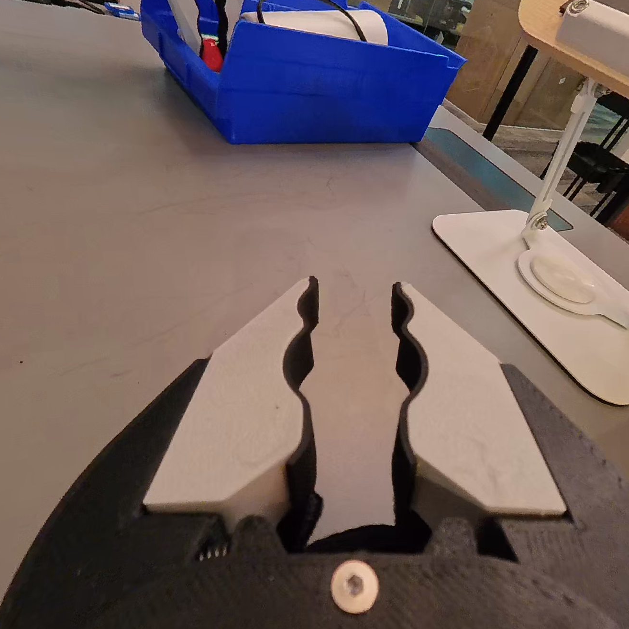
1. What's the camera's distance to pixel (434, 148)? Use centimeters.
It's about 51.2 cm away.
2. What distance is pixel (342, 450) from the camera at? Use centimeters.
19.0 cm from the camera.
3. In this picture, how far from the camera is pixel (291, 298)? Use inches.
The camera is 4.7 in from pixel (291, 298).
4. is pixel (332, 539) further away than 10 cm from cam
Yes.
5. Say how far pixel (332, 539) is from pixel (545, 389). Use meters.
My estimate is 0.177 m.
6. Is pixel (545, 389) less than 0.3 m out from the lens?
Yes.
